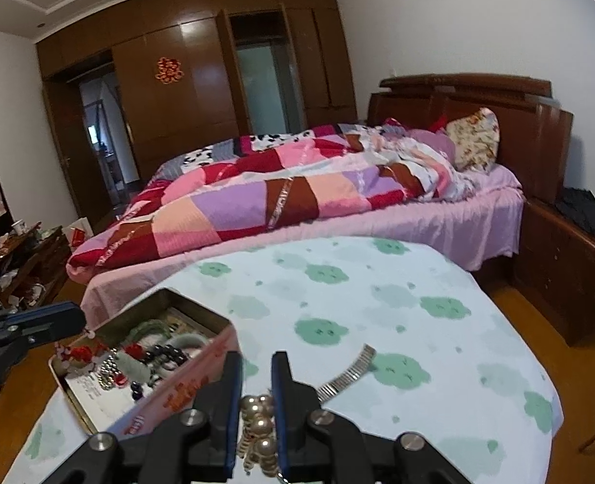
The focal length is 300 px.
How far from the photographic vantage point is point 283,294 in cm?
41.9

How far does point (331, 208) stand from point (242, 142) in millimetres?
1355

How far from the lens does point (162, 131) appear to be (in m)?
2.910

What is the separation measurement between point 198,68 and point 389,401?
3.450m

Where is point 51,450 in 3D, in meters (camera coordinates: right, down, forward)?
(-0.258, 0.216, 0.172)

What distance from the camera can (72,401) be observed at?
0.221 metres

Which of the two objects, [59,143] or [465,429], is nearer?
[465,429]

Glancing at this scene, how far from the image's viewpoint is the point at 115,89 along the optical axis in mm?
3359

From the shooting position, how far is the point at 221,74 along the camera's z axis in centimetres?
285.5

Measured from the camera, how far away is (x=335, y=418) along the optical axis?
74 millimetres

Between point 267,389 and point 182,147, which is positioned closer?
point 267,389

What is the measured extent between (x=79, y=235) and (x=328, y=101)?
3117mm

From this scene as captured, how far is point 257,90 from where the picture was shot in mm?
3697

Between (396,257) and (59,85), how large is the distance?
412.3cm

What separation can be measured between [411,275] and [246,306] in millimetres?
246

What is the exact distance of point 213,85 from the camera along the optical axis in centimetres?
288.5

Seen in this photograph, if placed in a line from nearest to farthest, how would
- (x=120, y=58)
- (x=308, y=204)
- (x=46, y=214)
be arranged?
1. (x=308, y=204)
2. (x=46, y=214)
3. (x=120, y=58)

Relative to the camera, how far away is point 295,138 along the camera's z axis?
2172 mm

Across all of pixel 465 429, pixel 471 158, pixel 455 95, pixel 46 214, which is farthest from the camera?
pixel 46 214

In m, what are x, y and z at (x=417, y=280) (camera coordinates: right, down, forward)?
(0.176, 0.050, 0.406)

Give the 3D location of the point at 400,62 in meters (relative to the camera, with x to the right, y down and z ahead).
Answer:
(1.004, -1.682, 2.283)

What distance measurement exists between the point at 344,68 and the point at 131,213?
3.087 meters

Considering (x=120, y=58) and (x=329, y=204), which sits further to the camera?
(x=120, y=58)
